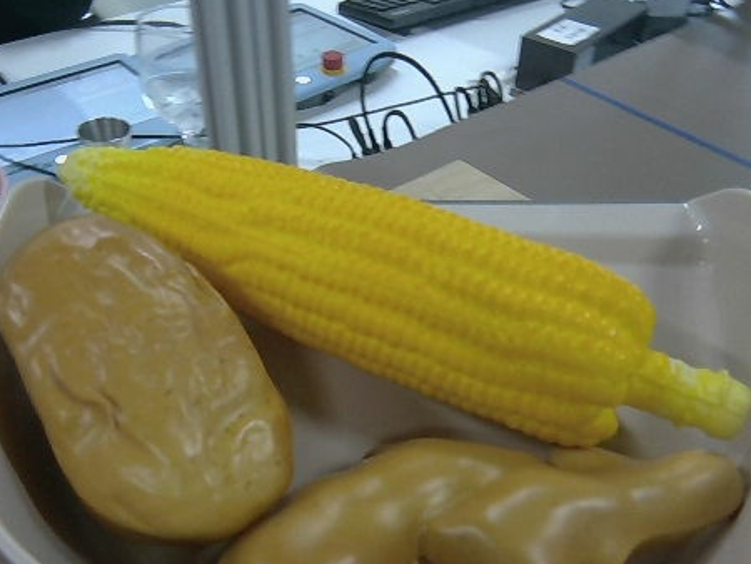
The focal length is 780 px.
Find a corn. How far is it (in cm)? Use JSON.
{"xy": [508, 327], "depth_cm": 18.3}
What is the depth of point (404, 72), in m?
1.03
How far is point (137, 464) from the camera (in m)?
0.15
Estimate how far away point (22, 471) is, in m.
0.17
